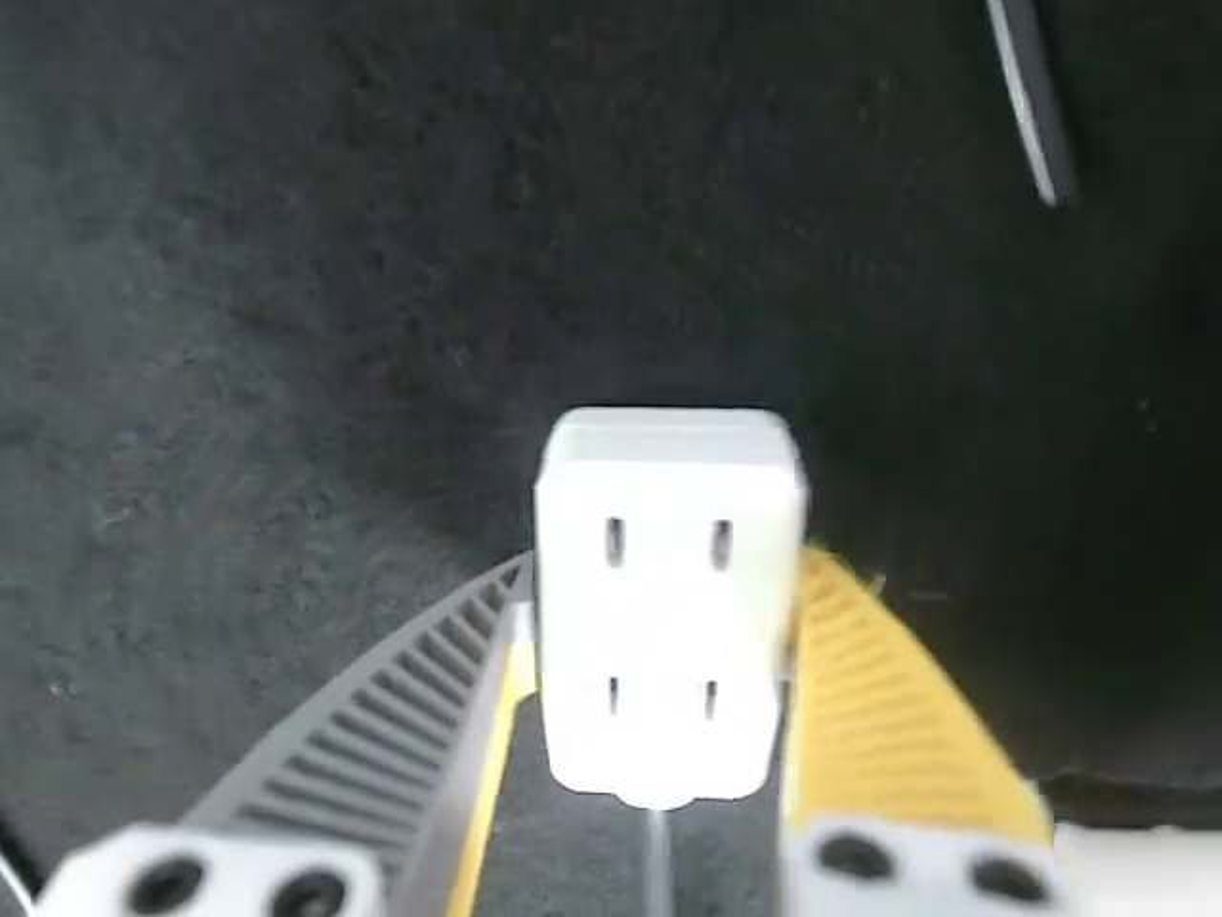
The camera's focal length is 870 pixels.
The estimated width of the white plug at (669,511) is 0.03 m.
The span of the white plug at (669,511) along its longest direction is 0.05 m.
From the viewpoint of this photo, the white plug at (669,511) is 0.10 m away.
